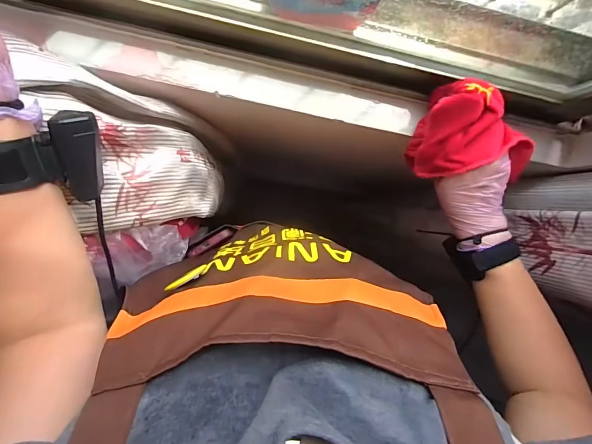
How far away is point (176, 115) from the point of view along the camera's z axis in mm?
459

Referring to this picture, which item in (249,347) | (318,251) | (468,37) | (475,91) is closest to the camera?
(249,347)

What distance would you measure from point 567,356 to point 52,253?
0.511 metres

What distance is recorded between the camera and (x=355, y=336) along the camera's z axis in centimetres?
22.6

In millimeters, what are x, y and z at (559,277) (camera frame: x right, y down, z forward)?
(318, 68, 439)

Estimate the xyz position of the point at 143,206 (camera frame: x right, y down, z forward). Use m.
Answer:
(-0.176, -0.016, 0.408)

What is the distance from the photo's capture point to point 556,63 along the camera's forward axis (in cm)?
51.1

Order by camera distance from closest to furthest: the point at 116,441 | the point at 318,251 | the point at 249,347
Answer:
the point at 116,441, the point at 249,347, the point at 318,251

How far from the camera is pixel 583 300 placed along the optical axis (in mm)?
419

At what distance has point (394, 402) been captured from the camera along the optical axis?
19.7cm

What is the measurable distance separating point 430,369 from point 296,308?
3.68 inches

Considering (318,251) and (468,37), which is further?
(468,37)

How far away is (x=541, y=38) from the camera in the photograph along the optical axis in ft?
1.657

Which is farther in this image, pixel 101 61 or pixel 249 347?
pixel 101 61

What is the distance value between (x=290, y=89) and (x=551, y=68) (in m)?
0.363

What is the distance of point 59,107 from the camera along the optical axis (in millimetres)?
313

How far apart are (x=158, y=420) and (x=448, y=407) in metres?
0.160

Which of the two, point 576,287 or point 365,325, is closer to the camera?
point 365,325

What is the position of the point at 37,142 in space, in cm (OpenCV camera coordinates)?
(-20.1, -6.1, 27.7)

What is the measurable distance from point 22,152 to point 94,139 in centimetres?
5.1

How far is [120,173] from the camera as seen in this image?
37.8cm

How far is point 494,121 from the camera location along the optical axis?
0.403 metres

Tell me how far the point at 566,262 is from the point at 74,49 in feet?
1.998
